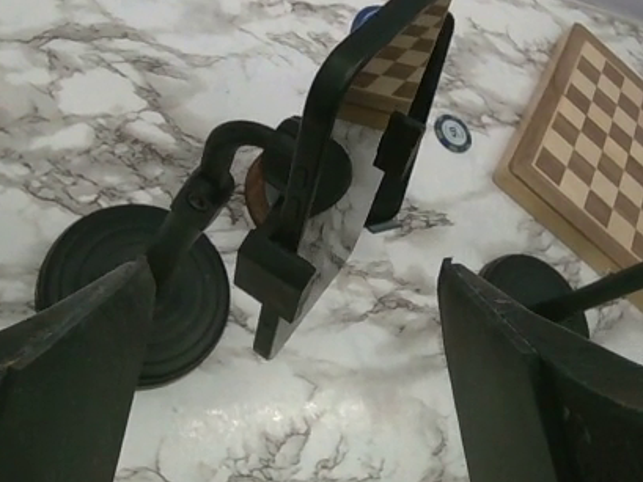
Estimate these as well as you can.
How far back from the lens is the spot at pixel (439, 258)? No need to be exact. Spell it out. -> Fifty centimetres
How distant is the spot at pixel (439, 258) from the spot at pixel (3, 7)? No need to be exact. Spell it out. -> Thirty-seven centimetres
Is the spot at pixel (233, 468) at less than 20 centimetres from the camera? Write 1 for yes and 0 for no. -> 0
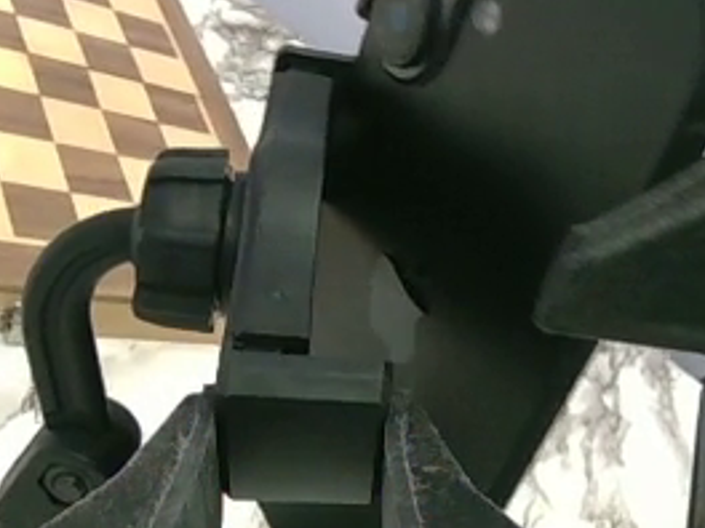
How far back from the lens is the spot at pixel (623, 241)? No need to be exact. Spell it out. -> Thirteen centimetres
How distant is the spot at pixel (134, 382) from the spot at pixel (559, 270)? No need to be exact. Spell it out. -> Thirty-two centimetres
Is the spot at pixel (153, 286) at less than 6 centimetres from the camera? Write 1 for yes and 0 for no. -> 0
